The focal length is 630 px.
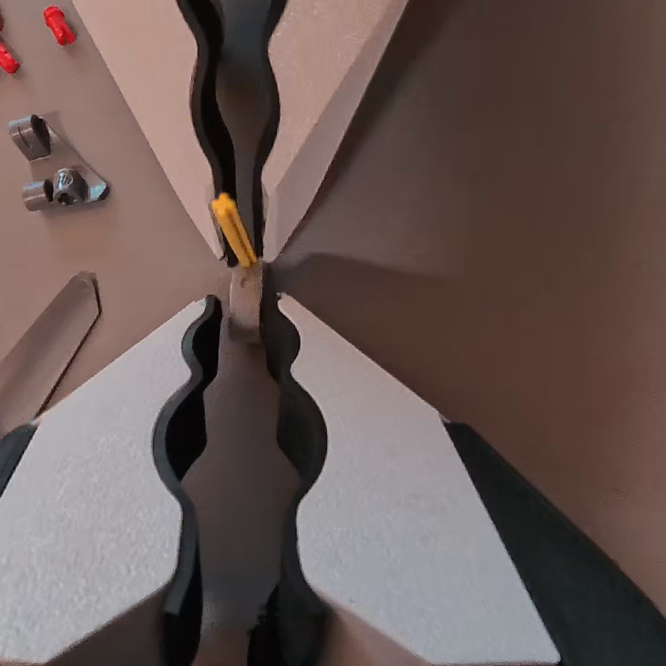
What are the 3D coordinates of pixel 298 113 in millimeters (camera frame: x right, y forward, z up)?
(-8, 124, 42)

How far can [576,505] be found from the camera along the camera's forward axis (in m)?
0.148

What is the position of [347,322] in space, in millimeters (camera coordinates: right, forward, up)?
(2, 158, 2)

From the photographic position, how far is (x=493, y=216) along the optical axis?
0.160m

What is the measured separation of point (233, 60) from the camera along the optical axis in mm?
172

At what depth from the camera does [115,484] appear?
0.080m

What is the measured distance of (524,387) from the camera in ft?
0.501

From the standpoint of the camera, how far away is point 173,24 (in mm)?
115

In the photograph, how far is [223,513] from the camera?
15.1cm

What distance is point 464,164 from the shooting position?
0.534 feet

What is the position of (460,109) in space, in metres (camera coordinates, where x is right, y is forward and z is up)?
(0.030, 0.165, 0.054)

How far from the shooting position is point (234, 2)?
6.88 inches
